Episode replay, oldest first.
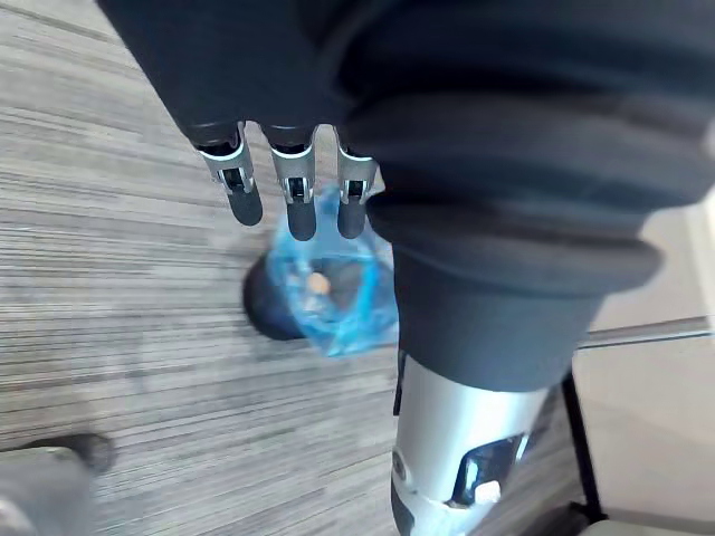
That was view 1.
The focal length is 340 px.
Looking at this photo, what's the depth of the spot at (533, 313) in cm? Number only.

5.6

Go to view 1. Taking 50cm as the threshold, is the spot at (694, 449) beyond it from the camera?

yes

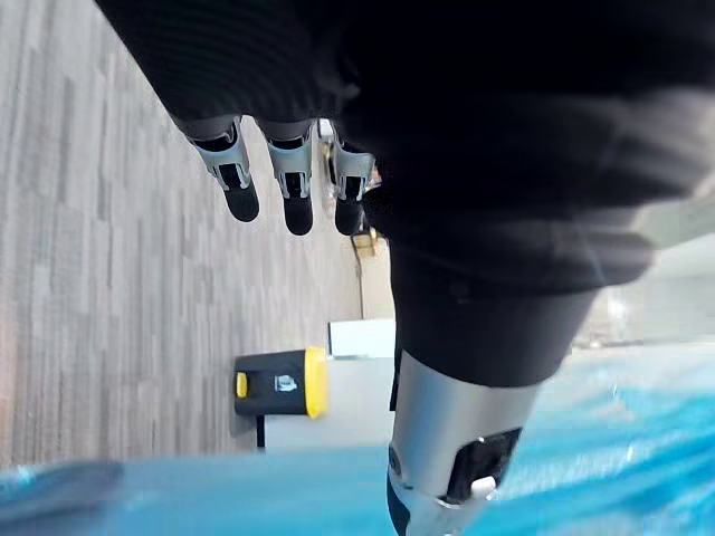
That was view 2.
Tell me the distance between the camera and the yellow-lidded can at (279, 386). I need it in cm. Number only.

163.1

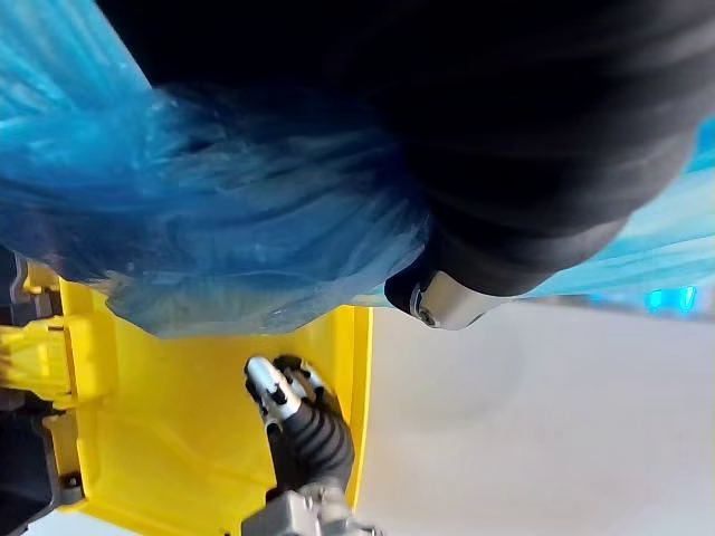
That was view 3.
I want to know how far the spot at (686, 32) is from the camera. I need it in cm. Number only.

3.7

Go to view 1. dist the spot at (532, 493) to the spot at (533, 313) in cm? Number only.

131.7

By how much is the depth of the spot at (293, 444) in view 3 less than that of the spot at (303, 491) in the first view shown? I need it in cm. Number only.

42.7

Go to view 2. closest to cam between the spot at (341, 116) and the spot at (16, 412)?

spot at (341, 116)

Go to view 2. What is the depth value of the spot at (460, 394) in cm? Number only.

6.3

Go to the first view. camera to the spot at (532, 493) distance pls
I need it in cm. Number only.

107.4

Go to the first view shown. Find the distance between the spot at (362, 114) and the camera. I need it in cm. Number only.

6.0

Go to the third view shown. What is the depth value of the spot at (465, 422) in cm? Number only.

28.8

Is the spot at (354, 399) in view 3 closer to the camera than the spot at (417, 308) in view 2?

no

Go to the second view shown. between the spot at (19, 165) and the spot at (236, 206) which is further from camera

spot at (19, 165)

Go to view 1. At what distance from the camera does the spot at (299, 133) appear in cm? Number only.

11.5

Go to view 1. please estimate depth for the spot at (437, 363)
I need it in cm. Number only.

6.9

